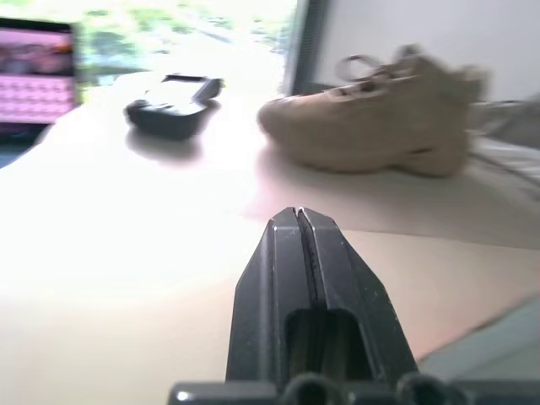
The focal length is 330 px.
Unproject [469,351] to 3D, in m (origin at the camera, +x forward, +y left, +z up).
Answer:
(0.153, -0.093, -0.069)

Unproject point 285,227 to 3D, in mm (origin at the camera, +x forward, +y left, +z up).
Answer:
(78, -3, -6)

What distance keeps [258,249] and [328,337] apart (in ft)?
0.087

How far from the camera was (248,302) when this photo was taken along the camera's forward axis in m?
0.062

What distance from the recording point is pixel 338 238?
3.07 inches

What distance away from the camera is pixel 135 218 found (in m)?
0.207

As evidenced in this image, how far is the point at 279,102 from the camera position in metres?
0.307

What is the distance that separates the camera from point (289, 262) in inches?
2.65

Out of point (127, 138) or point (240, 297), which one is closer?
point (240, 297)

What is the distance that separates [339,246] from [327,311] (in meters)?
0.018

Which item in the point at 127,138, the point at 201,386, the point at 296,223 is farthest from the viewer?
the point at 127,138

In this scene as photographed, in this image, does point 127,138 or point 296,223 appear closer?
point 296,223

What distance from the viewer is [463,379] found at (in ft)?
0.481

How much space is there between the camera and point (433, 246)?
20.7 centimetres

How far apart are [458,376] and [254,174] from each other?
195mm

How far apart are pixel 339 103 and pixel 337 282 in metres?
0.242

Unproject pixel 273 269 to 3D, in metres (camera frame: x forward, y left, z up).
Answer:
(0.065, -0.001, -0.013)

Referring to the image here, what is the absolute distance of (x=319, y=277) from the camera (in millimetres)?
67

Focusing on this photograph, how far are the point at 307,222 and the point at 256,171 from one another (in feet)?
0.677

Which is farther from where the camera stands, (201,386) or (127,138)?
(127,138)

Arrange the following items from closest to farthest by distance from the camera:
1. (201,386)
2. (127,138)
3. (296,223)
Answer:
(201,386) → (296,223) → (127,138)

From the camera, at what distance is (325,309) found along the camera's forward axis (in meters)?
0.061
